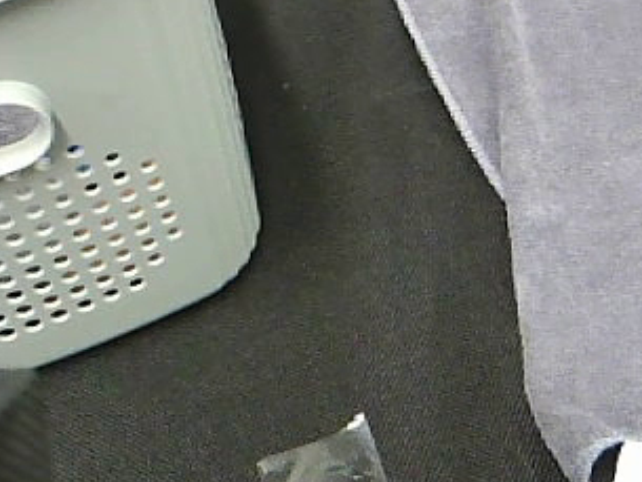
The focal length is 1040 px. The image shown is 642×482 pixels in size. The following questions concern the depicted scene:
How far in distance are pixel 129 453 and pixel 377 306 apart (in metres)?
0.115

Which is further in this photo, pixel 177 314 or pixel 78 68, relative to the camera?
pixel 177 314

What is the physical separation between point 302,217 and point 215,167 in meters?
0.084

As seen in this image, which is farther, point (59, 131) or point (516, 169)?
point (516, 169)

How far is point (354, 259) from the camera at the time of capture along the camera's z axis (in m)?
0.457

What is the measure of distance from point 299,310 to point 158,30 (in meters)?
0.155

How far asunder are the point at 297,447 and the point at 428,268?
9.6 cm

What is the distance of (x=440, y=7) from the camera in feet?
1.783

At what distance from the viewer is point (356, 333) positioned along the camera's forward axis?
0.436m

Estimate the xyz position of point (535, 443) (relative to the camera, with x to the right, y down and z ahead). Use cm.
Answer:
(8.1, 7.6, 39.7)

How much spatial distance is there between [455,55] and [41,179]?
245 millimetres

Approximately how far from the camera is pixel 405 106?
50.7 centimetres

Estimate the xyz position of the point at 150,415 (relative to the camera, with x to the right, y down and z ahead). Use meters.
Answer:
(-0.068, 0.069, 0.426)

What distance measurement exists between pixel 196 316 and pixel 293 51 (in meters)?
0.163

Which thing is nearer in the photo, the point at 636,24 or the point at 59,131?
the point at 59,131

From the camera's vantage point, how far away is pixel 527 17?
1.741 feet

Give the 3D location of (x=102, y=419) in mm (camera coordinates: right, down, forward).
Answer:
(-87, 71, 428)

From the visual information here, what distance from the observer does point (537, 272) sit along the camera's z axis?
0.438 meters

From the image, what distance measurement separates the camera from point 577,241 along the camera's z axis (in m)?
0.445

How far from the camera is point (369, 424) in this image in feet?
1.348

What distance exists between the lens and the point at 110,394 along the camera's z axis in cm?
43.3
